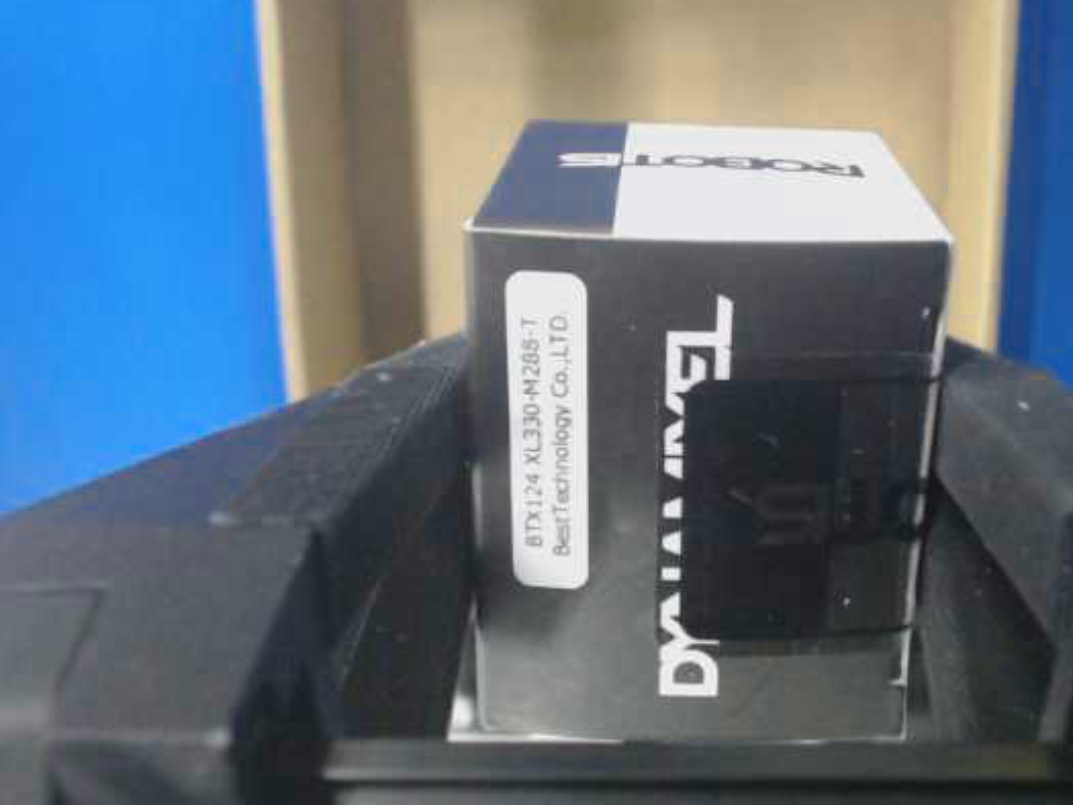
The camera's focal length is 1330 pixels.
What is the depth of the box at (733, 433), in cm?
12.7
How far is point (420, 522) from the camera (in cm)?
12.4
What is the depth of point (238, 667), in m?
0.08
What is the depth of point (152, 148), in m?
0.47
